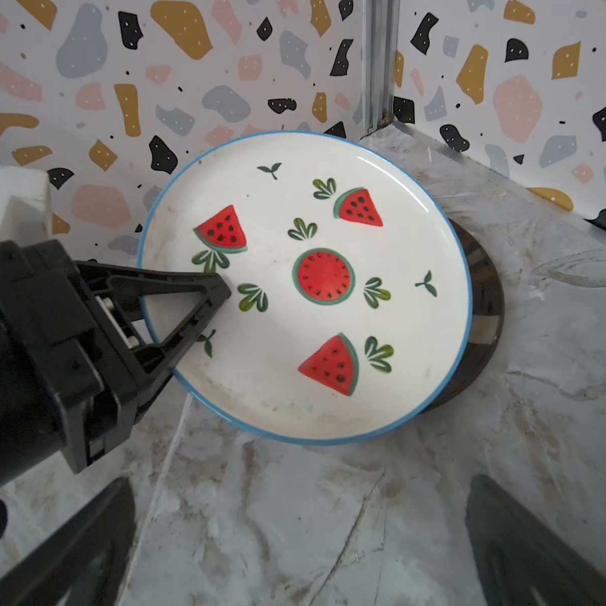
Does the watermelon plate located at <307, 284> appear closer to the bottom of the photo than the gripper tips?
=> No.
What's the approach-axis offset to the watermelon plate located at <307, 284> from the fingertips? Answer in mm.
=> The watermelon plate located at <307, 284> is 142 millimeters ahead.
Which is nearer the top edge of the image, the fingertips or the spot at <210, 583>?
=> The fingertips are nearer the top of the image than the spot at <210, 583>.
